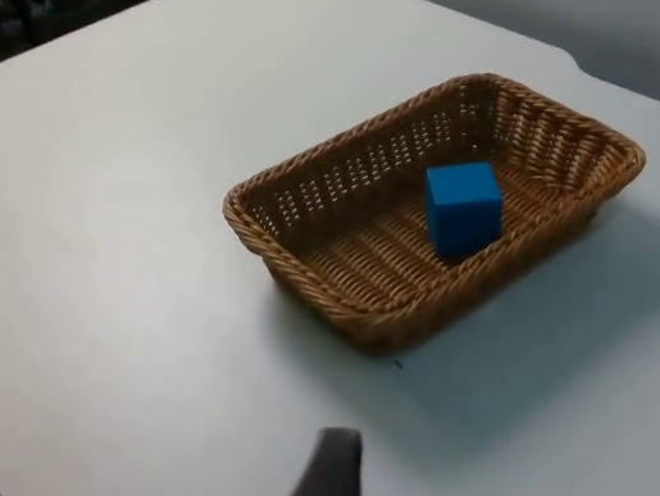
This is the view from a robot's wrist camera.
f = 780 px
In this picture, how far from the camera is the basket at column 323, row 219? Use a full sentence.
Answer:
The distance from the camera to the basket at column 323, row 219 is 64.2 cm.
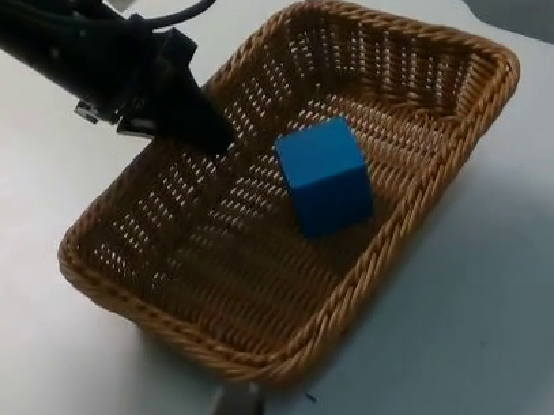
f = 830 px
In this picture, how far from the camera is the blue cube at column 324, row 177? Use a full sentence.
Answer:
The distance from the camera to the blue cube at column 324, row 177 is 54.5 cm.
